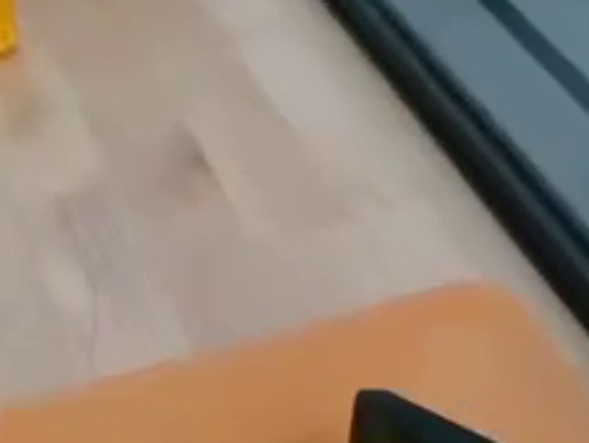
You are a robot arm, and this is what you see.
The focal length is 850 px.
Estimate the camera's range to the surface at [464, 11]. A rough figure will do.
Approximately 2.0 m
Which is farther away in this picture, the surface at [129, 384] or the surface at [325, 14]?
The surface at [325, 14]
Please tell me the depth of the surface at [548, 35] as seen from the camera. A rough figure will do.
Approximately 2.0 m
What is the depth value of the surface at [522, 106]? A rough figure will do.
Approximately 1.8 m
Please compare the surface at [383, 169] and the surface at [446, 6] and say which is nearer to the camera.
The surface at [383, 169]
